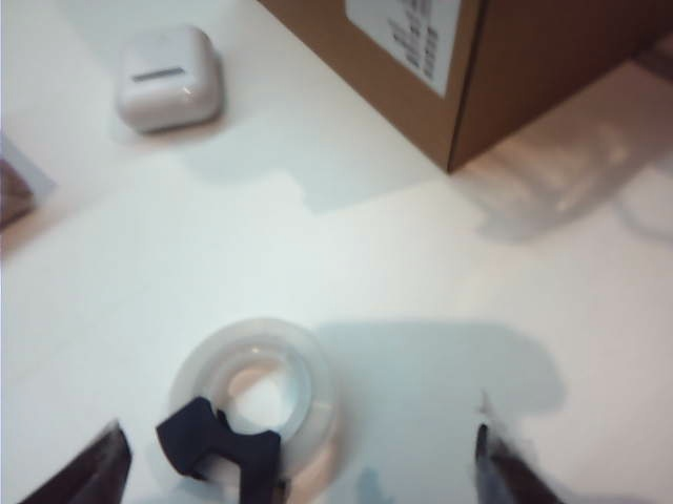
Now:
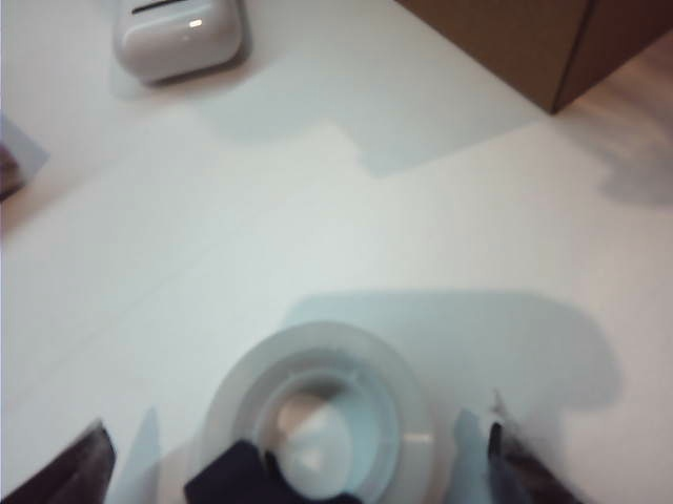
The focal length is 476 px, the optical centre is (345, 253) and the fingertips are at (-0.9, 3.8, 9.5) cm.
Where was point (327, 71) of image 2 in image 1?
[284, 131]
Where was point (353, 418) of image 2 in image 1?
[283, 386]
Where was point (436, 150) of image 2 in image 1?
[362, 196]
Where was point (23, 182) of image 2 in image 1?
[35, 206]
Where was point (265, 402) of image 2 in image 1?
[218, 371]
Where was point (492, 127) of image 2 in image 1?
[404, 180]
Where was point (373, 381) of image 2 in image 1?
[297, 360]
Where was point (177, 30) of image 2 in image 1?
[167, 96]
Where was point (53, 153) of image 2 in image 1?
[60, 184]
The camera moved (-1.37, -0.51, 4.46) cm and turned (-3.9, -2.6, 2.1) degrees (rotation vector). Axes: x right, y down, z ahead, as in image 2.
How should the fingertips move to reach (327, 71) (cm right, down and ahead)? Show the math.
Match in image 1: (284, 131)
Lens distortion: small
Corrected for the turn = (284, 131) rotated by (3.9, 2.6, -2.1) degrees = (300, 98)
Shift in x = 300 - 327 = -27 px
Pixels from centre = 300 - 345 = -45 px
Depth = (focal length · move right - pixels from centre · move ahead) / shift = (476 · (-1.37) - (-45) · 4.46) / (-27) = (-652.12 - (-200.7)) / (-27) = -451.42 / (-27) = 16.7 cm
Right of the camera = (x - centre x) · depth / focal length = (327 - 345) · 16.7 / 476 = -0.6 cm
Down from the camera = (y - centre y) · depth / focal length = (71 - 253) · 16.7 / 476 = -6.4 cm
From the fingertips = (right, down, depth) - fingertips = (-0.6, -6.4, 16.7) - (-0.9, 3.8, 9.5) = (0.3, -10.2, 7.2) cm
If I closed now, would that point be between the fingertips? no
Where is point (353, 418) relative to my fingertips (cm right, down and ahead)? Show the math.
Match in image 1: (283, 386)
Lens distortion: small
Corrected for the turn = (283, 386) rotated by (3.9, 2.6, -2.1) degrees = (310, 353)
Shift in y = 353 - 418 = -65 px
Pixels from centre = 353 - 253 = 100 px
Depth = (focal length · move down - pixels from centre · move ahead) / shift = (476 · (-0.51) - 100 · 4.46) / (-65) = (-242.76 - 446) / (-65) = -688.76 / (-65) = 10.6 cm
Right of the camera = (x - centre x) · depth / focal length = (353 - 345) · 10.6 / 476 = 0.2 cm
Down from the camera = (y - centre y) · depth / focal length = (418 - 253) · 10.6 / 476 = 3.7 cm
From the fingertips = (right, down, depth) - fingertips = (0.2, 3.7, 10.6) - (-0.9, 3.8, 9.5) = (1.1, -0.1, 1.1) cm
If I closed now, would that point be between the fingertips? maybe
